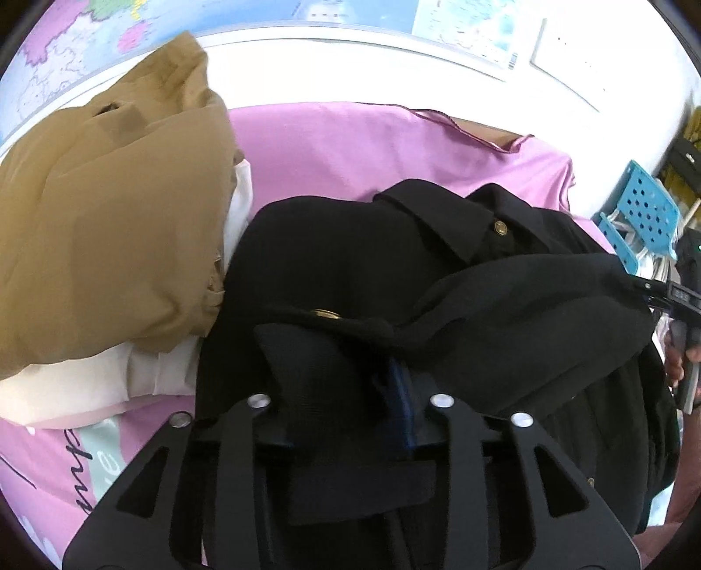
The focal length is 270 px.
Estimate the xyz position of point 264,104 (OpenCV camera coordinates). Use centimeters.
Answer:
(-8.6, -18.1, 21.6)

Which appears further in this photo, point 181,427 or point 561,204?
point 561,204

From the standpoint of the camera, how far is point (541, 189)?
364 mm

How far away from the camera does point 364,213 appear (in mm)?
193

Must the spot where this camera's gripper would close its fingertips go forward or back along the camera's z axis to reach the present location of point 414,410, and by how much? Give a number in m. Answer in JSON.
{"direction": "back", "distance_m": 0.054}

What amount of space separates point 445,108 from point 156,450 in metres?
0.375

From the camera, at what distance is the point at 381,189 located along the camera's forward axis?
308 millimetres

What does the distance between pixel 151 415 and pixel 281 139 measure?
25.6 cm

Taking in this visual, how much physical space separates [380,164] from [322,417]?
279 mm

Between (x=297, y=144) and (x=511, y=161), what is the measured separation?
283 millimetres

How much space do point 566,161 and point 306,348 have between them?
1.777 feet

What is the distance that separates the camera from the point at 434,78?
0.227 m

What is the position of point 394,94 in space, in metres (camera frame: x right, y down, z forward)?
(0.047, -0.208, 0.241)

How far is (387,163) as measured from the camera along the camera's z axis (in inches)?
11.42

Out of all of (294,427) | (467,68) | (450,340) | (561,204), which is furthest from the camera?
(561,204)

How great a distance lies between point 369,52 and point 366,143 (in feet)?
0.347

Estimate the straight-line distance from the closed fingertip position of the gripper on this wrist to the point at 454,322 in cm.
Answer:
5.7

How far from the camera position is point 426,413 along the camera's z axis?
7.6 centimetres

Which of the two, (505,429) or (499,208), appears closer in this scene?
(505,429)

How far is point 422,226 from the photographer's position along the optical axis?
0.692 ft

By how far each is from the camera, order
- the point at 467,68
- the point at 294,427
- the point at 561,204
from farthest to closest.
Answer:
the point at 561,204 → the point at 467,68 → the point at 294,427

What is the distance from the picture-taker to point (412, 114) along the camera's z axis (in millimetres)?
255

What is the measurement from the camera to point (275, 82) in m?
0.200

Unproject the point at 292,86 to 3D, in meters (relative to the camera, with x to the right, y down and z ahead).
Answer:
(-0.057, -0.195, 0.209)

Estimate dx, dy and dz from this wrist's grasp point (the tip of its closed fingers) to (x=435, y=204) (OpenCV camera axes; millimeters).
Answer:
(74, -104, 90)

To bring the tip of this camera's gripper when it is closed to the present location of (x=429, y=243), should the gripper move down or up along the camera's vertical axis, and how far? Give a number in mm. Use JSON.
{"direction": "up", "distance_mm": 67}

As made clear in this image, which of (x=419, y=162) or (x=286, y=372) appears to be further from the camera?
(x=419, y=162)
